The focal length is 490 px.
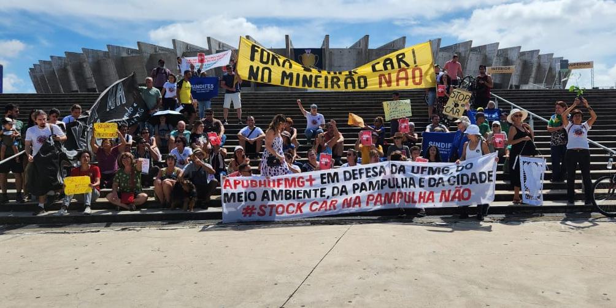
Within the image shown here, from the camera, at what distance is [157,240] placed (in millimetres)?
6812

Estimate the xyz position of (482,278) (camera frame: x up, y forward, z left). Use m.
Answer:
(-1.21, 4.79, -1.69)

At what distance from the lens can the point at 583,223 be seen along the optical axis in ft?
25.1

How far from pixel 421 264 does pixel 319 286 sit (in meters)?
1.28

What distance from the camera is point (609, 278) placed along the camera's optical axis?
4859mm

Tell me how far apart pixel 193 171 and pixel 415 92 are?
1250 cm

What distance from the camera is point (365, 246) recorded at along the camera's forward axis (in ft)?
19.4

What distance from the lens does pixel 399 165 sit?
852 centimetres

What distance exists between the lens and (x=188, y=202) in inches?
345

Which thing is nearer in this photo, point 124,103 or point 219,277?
point 219,277

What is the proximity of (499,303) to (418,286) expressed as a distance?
707mm

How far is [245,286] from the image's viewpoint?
4637 millimetres

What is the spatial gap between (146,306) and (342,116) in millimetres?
12367

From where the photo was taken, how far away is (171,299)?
4348 millimetres

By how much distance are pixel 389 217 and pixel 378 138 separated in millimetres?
3431

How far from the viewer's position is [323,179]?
8.41 metres

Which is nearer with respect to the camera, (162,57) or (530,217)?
(530,217)

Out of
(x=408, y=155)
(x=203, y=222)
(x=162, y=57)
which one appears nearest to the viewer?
(x=203, y=222)

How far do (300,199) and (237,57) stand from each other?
5.81 m

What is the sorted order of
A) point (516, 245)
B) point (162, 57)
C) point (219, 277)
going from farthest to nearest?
point (162, 57) → point (516, 245) → point (219, 277)

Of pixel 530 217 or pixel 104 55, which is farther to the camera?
pixel 104 55

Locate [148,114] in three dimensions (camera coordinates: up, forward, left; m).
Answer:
(1.02, 12.71, 4.10)

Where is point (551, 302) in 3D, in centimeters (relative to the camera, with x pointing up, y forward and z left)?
(-126, 416, -205)
